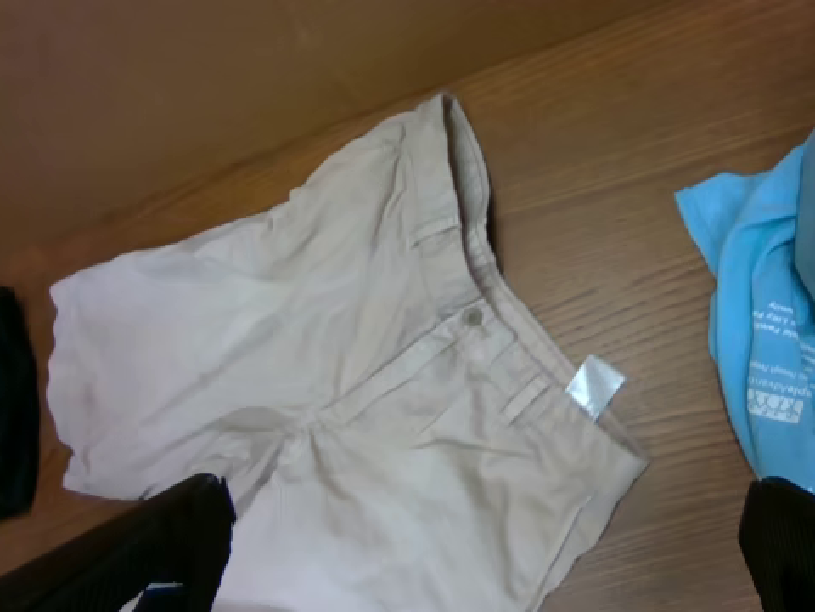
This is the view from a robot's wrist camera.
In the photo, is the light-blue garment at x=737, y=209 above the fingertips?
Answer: Yes.
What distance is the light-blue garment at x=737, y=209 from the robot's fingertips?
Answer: Around 17.2 inches to the light-blue garment at x=737, y=209.
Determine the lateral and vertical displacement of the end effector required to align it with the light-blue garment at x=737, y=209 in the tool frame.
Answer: You'd move 8.2 inches right and 1.9 inches down.
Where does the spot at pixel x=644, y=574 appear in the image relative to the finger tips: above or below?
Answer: The spot at pixel x=644, y=574 appears below the finger tips in the image.
